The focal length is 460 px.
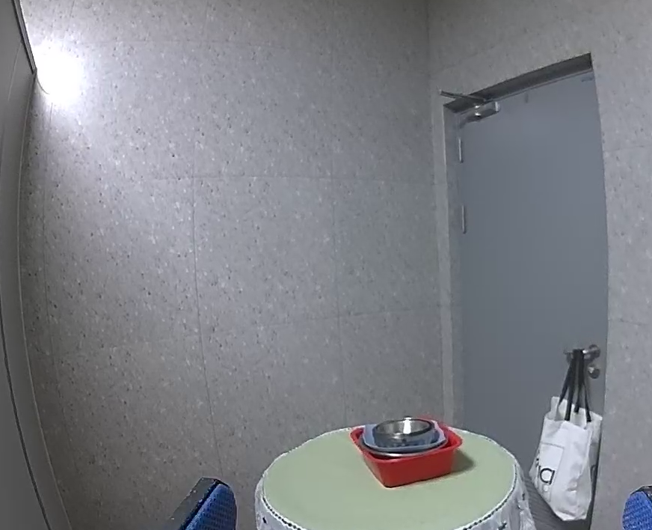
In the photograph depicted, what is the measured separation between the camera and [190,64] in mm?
1669

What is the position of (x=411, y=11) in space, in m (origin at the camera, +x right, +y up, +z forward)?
(0.361, 1.301, 2.063)

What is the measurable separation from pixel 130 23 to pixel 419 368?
2.058m

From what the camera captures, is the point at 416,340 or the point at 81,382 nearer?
the point at 81,382

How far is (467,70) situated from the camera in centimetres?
192.2

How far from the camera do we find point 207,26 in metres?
1.672

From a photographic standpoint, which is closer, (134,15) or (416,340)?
(134,15)

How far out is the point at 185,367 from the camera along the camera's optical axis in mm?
1758

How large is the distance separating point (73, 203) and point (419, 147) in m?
1.533

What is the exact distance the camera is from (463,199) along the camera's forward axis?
84.72 inches

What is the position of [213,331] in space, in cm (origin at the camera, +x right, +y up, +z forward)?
(-45.6, -25.3, 180.0)

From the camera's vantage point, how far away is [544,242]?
1.677 meters

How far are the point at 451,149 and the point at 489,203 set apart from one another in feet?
1.156

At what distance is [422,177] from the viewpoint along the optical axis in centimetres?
215.0

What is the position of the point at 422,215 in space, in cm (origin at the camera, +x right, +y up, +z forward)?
(45.4, 24.2, 216.1)

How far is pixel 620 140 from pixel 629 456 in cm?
111.0

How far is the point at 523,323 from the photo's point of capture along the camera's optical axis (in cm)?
182.8

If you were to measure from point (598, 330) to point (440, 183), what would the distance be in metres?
1.061

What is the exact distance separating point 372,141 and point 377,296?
70.2cm

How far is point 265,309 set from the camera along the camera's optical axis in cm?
188.1
